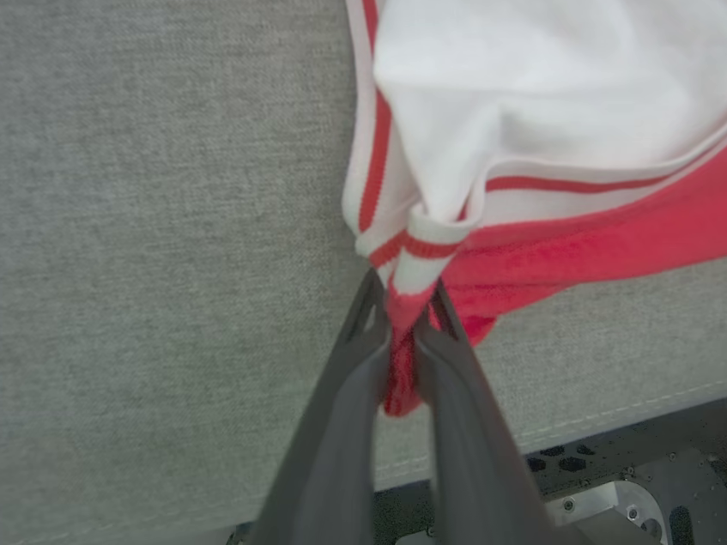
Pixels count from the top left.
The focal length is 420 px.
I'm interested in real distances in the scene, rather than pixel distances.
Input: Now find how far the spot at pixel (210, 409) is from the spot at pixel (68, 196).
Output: Looks like 68 millimeters.
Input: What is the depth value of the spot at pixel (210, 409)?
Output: Its depth is about 122 millimeters.
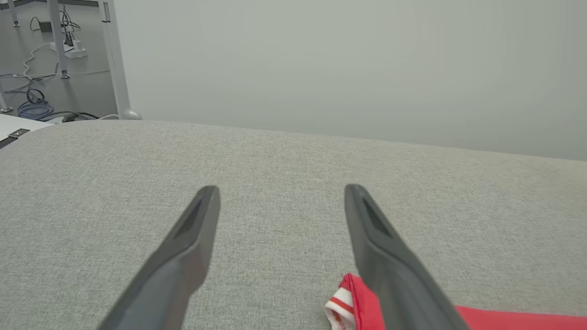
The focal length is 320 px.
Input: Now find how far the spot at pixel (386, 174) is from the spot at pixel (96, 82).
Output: Looks like 1457 millimeters.
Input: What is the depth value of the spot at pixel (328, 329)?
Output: Its depth is about 208 millimeters.
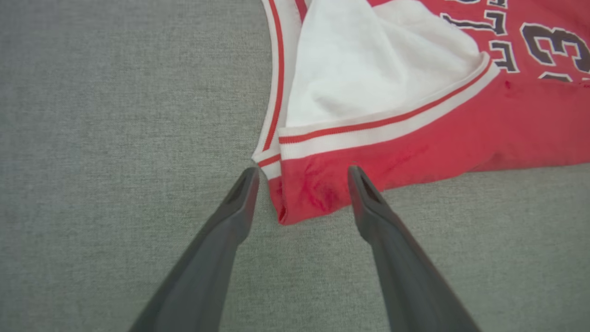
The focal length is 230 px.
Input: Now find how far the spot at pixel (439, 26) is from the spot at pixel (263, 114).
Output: Looks like 132 millimeters.
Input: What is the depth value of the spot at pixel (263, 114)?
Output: Its depth is about 139 millimeters.
